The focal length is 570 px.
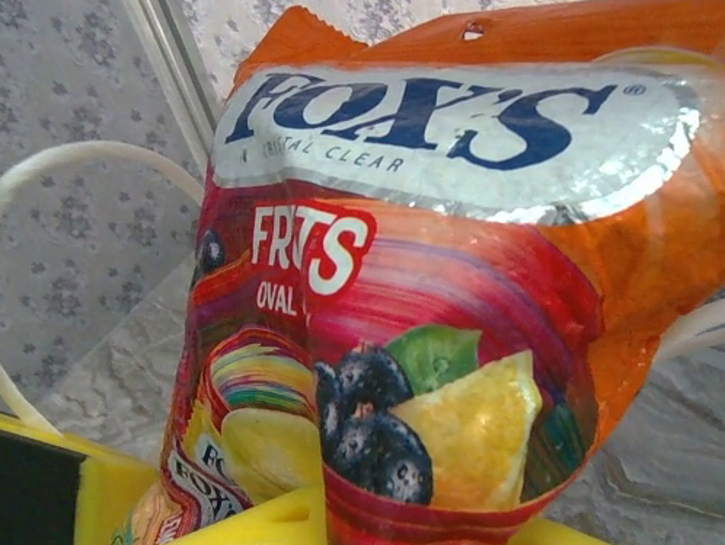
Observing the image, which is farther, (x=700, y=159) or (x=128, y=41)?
(x=128, y=41)

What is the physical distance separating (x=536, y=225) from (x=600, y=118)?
0.058ft

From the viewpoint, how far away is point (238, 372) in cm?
11.0

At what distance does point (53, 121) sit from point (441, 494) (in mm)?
591

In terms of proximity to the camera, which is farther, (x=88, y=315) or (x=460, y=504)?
(x=88, y=315)

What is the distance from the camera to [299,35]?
0.139m

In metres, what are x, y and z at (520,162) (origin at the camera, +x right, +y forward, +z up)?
(0.019, 0.069, 0.013)

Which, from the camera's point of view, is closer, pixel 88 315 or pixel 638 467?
pixel 638 467

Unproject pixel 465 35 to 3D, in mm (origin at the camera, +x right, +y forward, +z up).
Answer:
(19, 106, 44)

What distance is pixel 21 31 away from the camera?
19.45 inches

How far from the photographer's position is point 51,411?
53.8 centimetres

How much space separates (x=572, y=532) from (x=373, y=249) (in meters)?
0.044

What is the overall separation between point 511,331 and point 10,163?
0.576 meters

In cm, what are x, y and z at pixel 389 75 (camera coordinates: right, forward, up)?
(0.5, 10.1, 3.5)

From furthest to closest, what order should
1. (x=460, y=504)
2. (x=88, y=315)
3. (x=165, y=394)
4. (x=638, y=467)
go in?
(x=88, y=315) > (x=165, y=394) > (x=638, y=467) > (x=460, y=504)

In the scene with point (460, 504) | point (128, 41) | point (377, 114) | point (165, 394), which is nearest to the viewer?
point (460, 504)

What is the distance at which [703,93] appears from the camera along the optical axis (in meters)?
0.068

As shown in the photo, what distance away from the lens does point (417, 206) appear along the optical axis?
71mm

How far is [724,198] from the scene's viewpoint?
6.2 centimetres

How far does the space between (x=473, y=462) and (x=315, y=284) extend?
1.17 inches

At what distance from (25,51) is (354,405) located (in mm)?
568

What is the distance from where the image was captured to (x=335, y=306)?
0.227ft

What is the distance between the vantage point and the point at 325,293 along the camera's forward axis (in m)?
0.071
